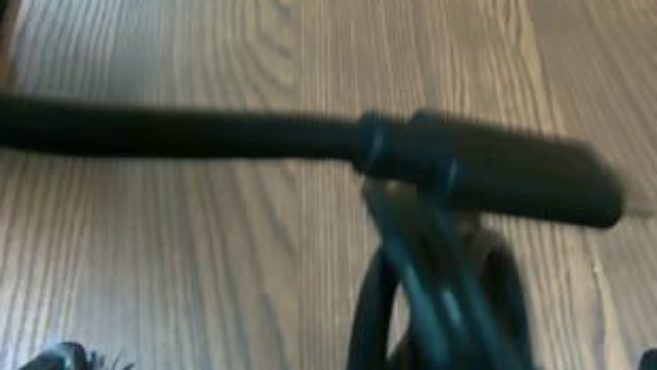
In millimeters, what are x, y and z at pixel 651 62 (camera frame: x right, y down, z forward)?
(208, -78, 424)

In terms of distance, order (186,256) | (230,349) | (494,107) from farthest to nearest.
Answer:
(494,107) > (186,256) > (230,349)

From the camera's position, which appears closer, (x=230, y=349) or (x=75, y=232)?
(x=230, y=349)

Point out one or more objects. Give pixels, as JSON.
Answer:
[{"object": "black plug", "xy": [502, 166]}, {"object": "hanging cords", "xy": [447, 356]}]

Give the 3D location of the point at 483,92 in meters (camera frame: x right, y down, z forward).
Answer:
(0.098, -0.059, 0.426)

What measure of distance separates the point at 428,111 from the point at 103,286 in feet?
0.70

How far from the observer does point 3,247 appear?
16.05 inches

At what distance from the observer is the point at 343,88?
1.437 ft

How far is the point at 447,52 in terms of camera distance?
44.3cm

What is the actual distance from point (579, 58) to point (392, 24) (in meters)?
0.12

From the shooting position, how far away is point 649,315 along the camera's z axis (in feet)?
1.15

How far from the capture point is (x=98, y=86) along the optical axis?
1.496ft

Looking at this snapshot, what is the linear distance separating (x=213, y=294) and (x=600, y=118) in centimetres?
24.9

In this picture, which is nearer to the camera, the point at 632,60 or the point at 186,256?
the point at 186,256

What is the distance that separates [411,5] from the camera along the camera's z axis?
18.31 inches

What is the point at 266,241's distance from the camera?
1.289 feet

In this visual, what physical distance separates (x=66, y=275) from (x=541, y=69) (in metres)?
0.31

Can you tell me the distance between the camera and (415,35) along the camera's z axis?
45.2 cm
